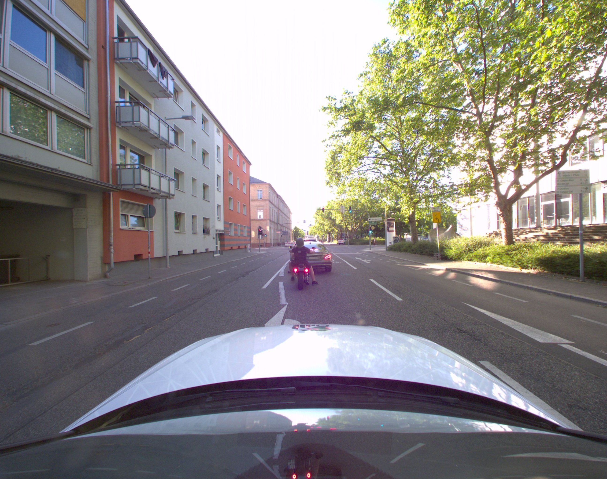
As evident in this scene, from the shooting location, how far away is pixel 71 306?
5.94 meters

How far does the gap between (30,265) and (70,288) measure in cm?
336

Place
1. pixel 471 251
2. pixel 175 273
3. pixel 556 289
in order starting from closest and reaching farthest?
pixel 556 289
pixel 175 273
pixel 471 251

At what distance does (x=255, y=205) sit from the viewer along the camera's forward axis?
48769 mm

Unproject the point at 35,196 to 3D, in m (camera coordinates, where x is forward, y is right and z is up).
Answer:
(7.64, -9.17, 1.39)

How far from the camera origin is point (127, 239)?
414 inches

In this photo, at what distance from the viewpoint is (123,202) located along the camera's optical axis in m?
10.7

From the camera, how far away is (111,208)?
9601mm

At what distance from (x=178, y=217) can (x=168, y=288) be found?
8.95 meters

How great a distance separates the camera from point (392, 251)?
24.4 metres

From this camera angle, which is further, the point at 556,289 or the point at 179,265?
the point at 179,265

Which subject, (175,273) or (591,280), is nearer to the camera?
(591,280)

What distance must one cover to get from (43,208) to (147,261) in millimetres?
4335

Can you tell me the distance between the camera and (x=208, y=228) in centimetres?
1903

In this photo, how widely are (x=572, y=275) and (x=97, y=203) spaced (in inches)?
697

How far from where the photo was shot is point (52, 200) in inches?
322

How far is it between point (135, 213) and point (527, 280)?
54.8ft

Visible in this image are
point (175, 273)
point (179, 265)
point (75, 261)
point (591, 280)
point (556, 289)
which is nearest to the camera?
point (556, 289)

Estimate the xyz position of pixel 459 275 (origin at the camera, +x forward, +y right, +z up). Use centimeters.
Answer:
(934, 625, -153)

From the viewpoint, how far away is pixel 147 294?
7094 mm

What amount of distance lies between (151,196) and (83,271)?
455 cm

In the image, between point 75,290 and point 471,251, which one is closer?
point 75,290

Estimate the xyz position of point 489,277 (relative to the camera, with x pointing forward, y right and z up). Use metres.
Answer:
(8.67, 6.93, -1.48)
